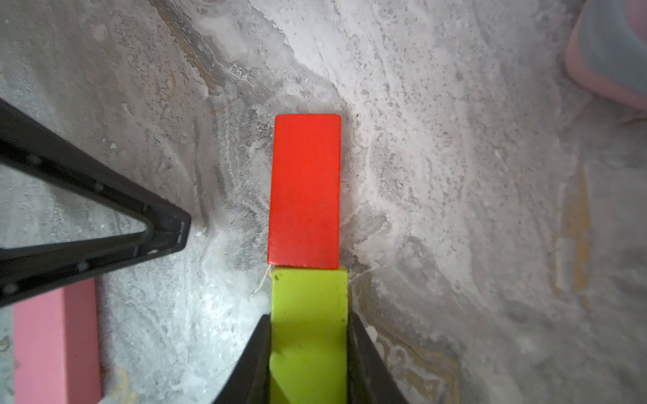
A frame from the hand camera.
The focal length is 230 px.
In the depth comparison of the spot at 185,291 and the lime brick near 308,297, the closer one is the lime brick near 308,297.
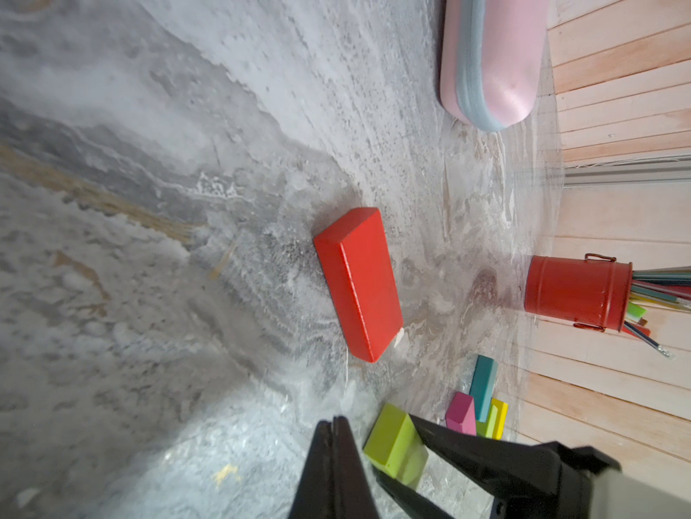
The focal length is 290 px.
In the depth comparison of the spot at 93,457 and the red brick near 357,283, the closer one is the spot at 93,457.
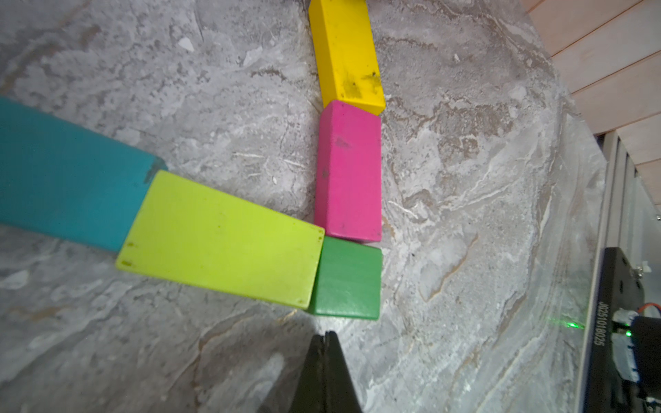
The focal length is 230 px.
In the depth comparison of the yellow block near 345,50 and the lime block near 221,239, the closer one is the lime block.
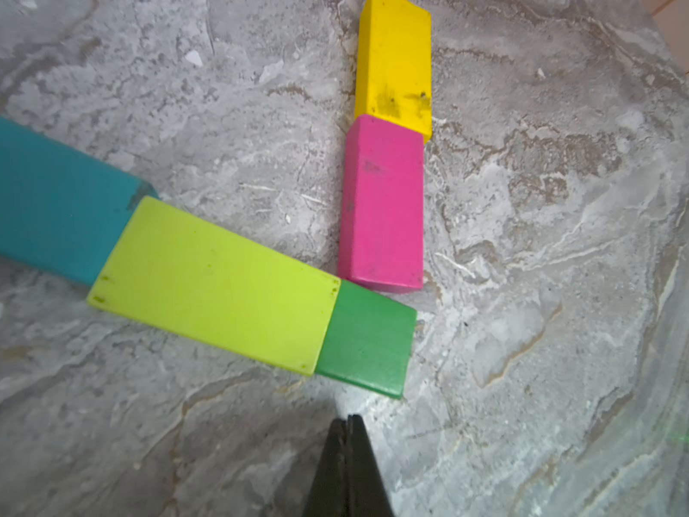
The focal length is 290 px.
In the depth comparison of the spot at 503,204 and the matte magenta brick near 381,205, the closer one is the matte magenta brick near 381,205.
